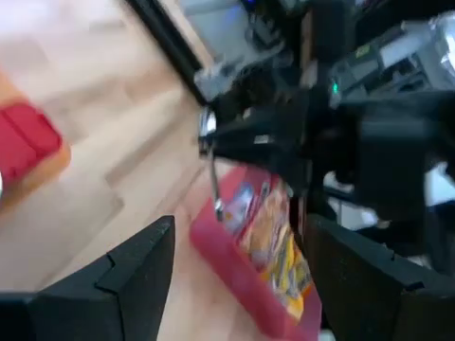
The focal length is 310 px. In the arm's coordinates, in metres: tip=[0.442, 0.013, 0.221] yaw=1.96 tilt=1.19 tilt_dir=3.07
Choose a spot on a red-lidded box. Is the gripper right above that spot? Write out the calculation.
Red-lidded box: pixel (213, 242)
Where the gripper would land: (4, 316)
Gap right in the picture ≈ 0.200 m
Gap up in the picture ≈ 0.116 m
Picture right, in the arm's axes = (cos(yaw), sin(yaw)) = (cos(1.96), sin(1.96)) = (-0.379, 0.925)
Picture up, in the arm's axes = (-sin(yaw), cos(yaw)) = (-0.925, -0.379)
Move = gap right * picture right + gap up * picture up = 0.200 * (-0.379, 0.925) + 0.116 * (-0.925, -0.379) = (-0.183, 0.141) m
New position = tip + move = (0.442, 0.013) + (-0.183, 0.141) = (0.259, 0.154) m
Distance to move = sqrt((-0.183)^2 + 0.141^2) = 0.231 m
Lined up (within 0.02 m)? 0.231 >= 0.02, so no
